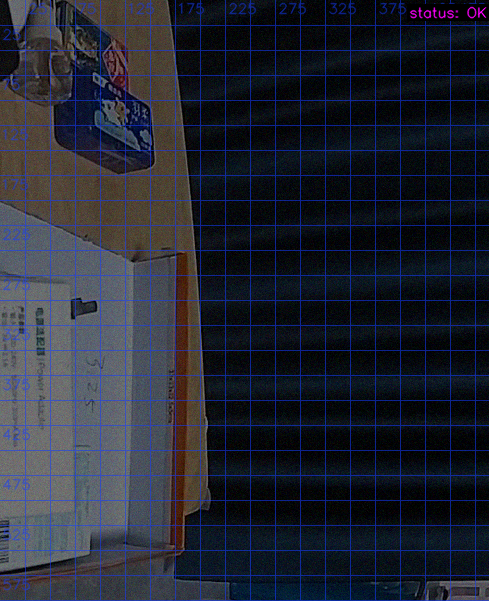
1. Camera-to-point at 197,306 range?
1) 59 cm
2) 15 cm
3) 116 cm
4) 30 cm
1)
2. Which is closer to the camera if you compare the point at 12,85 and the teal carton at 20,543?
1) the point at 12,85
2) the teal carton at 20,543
2)
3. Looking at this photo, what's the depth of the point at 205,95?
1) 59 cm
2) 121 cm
2)
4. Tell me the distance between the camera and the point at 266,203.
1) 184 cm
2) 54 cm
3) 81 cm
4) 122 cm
4)
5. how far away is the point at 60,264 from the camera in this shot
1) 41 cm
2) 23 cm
1)
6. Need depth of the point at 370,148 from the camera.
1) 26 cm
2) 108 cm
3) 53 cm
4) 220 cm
2)
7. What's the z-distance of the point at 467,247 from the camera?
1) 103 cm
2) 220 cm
1)
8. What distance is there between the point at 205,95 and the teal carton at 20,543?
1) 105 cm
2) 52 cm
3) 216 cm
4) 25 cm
1)
